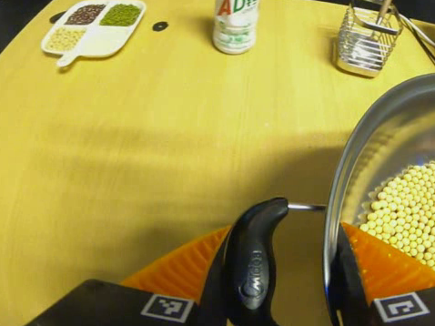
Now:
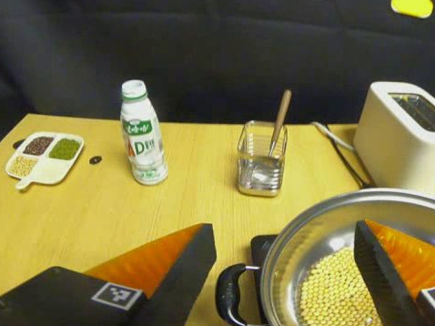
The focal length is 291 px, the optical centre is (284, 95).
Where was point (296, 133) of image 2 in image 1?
hidden
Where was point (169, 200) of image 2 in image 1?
[260, 73]
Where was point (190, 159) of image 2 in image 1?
[278, 30]
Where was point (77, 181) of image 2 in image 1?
[139, 51]
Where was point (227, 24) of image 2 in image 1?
out of view
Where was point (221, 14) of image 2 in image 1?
out of view
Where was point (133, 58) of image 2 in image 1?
out of view
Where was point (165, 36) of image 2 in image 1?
out of view
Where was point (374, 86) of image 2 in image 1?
out of view
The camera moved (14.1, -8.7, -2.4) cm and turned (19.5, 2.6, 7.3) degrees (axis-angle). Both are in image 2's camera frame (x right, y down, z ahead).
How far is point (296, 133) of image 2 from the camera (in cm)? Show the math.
Same point in image 1: hidden, so can't triangulate
Estimated depth: about 66.2 cm
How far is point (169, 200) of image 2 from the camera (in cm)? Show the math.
Same point in image 1: (260, 73)
Lens distortion: too large to triangulate
Estimated depth: about 42.8 cm
